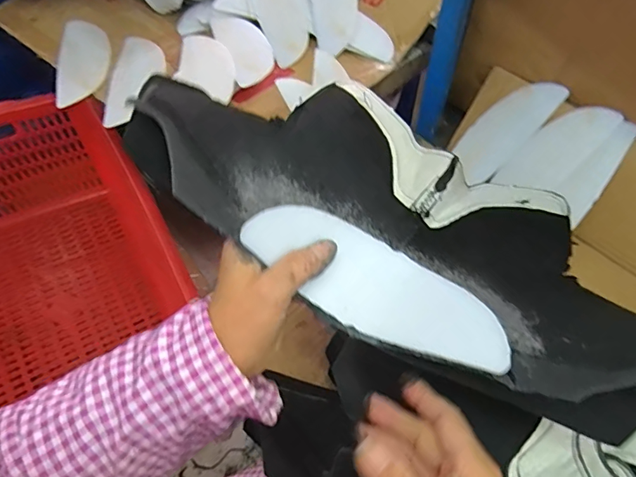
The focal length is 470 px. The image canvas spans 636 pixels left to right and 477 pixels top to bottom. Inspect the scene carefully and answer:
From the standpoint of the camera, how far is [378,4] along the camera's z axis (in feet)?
2.351

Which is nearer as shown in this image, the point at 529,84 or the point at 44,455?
the point at 44,455

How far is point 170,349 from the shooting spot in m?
0.294

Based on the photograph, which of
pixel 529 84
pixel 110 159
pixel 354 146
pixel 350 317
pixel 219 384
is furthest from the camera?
pixel 110 159

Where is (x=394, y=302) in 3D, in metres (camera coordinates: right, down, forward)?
(0.052, 0.044, 0.313)

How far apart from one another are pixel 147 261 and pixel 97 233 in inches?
4.44

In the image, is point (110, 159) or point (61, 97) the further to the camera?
point (110, 159)

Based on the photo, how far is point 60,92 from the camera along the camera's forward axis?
61.2cm

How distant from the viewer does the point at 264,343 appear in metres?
0.296

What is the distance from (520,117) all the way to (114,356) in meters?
0.515

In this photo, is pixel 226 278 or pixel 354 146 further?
pixel 354 146

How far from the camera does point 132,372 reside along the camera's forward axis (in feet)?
0.974

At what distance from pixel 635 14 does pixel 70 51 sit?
705 mm

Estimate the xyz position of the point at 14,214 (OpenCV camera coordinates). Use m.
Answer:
(-0.609, -0.048, 1.000)

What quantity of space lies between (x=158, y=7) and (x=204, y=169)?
57.3 cm

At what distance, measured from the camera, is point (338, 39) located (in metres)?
0.664

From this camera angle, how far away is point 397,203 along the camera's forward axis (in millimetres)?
357

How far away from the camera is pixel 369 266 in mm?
323

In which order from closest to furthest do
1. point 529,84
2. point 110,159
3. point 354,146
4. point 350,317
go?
point 350,317 → point 354,146 → point 529,84 → point 110,159

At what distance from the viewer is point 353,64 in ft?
2.169

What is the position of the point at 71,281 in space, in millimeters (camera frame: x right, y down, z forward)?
(-475, 83, 950)

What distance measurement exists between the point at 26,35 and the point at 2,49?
0.236 meters

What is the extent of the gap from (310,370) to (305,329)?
4.7 centimetres
